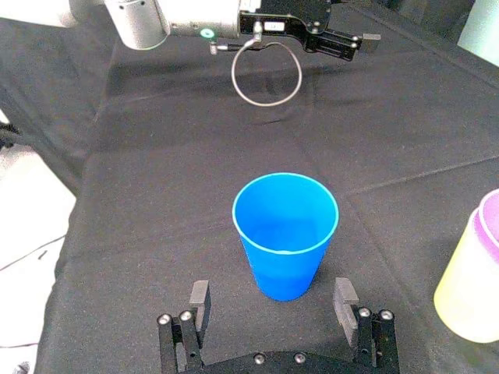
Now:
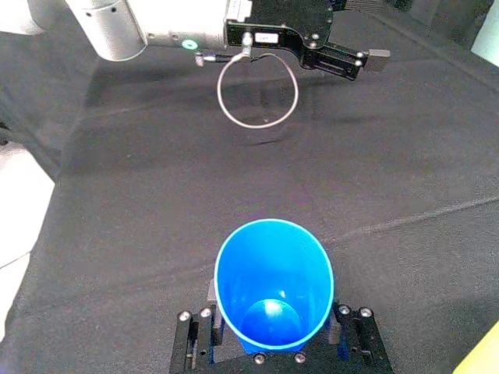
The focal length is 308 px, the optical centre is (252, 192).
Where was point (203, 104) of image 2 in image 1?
[216, 92]
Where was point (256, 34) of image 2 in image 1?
[265, 23]
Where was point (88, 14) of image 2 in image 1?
[121, 7]
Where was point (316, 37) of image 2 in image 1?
[318, 23]
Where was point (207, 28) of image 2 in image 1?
[223, 19]
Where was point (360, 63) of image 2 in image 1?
[355, 45]
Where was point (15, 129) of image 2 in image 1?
[24, 130]
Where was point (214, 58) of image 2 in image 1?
[226, 47]
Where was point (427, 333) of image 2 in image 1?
[416, 262]
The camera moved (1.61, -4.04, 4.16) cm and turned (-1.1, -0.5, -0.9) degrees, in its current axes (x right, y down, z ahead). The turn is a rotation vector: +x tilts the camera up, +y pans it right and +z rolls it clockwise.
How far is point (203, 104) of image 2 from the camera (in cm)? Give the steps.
In image 1: (216, 92)
Lens distortion: small
With the camera's turn undone = (216, 92) rotated by (1.1, 0.5, 0.9) degrees = (220, 85)
Disparity in y = 85 − 104 = -19 px
Pixels from centre = 85 − 192 = -107 px
Depth = (focal length × move down − pixels from centre × move ahead) ÷ disparity = (308 × (-4.04) − (-107) × 4.16) ÷ (-19) = (-1244.32 − (-445.12)) ÷ (-19) = -799.2 ÷ (-19) = 42.1 cm
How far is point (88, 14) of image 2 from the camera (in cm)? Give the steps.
In image 1: (121, 7)
Lens distortion: small
With the camera's turn undone = (121, 7) rotated by (1.1, 0.5, 0.9) degrees = (126, -2)
Disparity in x = 126 − 88 = 38 px
Pixels from centre = 126 − 252 = -126 px
Depth = (focal length × move right − pixels from centre × move ahead) ÷ disparity = (308 × 1.61 − (-126) × 4.16) ÷ 38 = (495.88 − (-524.16)) ÷ 38 = 1020.04 ÷ 38 = 26.8 cm
